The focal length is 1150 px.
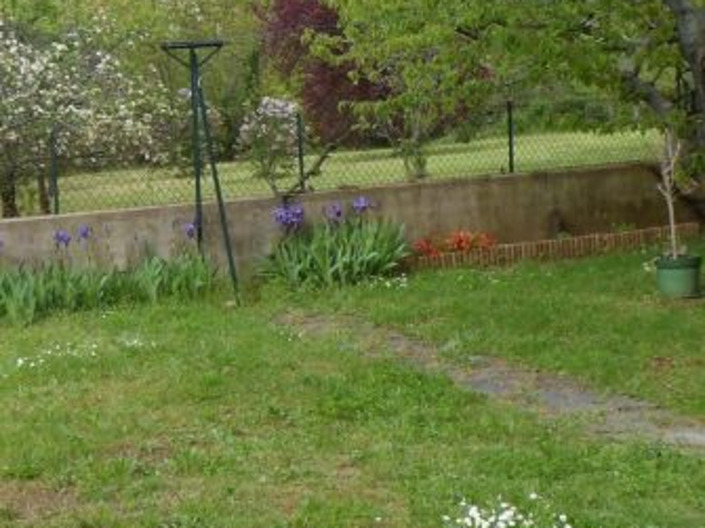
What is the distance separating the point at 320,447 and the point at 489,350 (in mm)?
2350

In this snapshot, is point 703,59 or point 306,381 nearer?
point 306,381

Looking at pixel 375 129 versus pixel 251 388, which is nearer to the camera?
pixel 251 388

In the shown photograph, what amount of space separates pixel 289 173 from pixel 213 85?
17.6 feet

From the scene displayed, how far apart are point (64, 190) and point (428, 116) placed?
11.7ft

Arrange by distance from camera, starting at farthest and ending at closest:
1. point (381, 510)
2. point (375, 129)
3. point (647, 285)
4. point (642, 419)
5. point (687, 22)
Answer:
point (375, 129), point (647, 285), point (687, 22), point (642, 419), point (381, 510)

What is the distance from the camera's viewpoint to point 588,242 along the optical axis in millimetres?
11261

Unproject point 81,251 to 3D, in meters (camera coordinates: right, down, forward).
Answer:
(-2.34, -0.10, 9.78)

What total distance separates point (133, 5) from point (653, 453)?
51.9 feet

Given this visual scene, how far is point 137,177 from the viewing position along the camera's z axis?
1143cm

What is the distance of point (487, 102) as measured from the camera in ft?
38.4

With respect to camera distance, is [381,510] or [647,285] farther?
[647,285]

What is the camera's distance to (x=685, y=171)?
10005mm

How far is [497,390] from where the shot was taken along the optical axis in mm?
6952

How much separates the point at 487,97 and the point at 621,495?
6.96 m

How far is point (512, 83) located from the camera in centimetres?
1127

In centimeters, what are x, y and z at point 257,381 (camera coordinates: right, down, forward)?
(-57, 70, 694)

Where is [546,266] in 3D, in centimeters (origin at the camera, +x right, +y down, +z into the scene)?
(170, 0, 1068)

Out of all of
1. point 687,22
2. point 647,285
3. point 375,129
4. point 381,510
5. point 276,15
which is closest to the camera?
point 381,510

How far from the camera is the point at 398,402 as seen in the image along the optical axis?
6503 mm

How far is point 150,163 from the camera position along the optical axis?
11936mm

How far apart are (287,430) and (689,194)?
672 centimetres

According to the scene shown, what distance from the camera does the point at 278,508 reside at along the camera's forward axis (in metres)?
4.92
